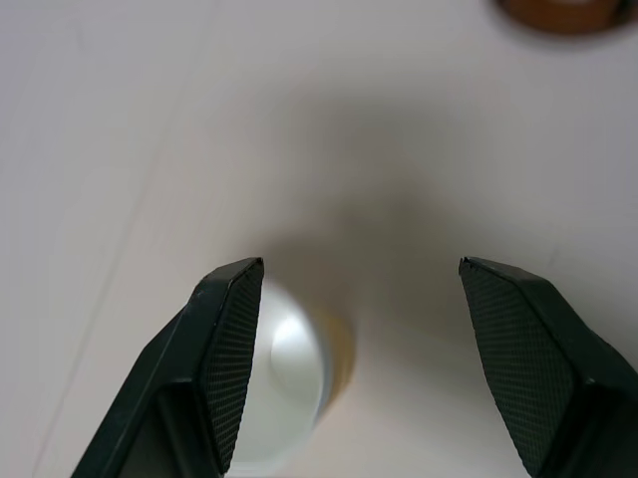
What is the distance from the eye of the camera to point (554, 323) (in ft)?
0.218

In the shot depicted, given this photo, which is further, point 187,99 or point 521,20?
point 187,99

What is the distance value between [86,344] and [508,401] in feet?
1.015

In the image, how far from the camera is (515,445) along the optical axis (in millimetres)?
76

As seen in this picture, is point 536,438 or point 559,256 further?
point 559,256

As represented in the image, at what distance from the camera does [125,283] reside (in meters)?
0.294

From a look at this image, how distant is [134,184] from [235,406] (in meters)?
0.275

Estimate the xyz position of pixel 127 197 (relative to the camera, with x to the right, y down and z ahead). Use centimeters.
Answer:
(-15.0, -3.4, 30.7)

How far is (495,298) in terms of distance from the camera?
0.279 feet

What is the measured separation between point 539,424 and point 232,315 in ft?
0.191

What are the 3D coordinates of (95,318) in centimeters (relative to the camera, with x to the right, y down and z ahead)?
(-17.1, 5.9, 29.7)

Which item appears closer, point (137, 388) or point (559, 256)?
point (137, 388)

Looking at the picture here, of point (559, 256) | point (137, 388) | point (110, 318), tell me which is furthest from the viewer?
point (110, 318)

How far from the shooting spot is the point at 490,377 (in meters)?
0.086

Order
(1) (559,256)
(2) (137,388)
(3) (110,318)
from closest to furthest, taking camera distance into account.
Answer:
(2) (137,388), (1) (559,256), (3) (110,318)

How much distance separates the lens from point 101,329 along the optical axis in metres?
0.294

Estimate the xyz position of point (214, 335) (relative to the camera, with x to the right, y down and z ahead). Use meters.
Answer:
(-0.017, 0.016, 0.066)

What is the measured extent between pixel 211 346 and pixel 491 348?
0.198ft

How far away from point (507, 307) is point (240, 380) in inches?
2.19

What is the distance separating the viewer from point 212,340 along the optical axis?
6.5cm

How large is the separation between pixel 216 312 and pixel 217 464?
2.7 centimetres

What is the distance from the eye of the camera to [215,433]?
65mm

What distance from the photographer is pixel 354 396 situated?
195 mm
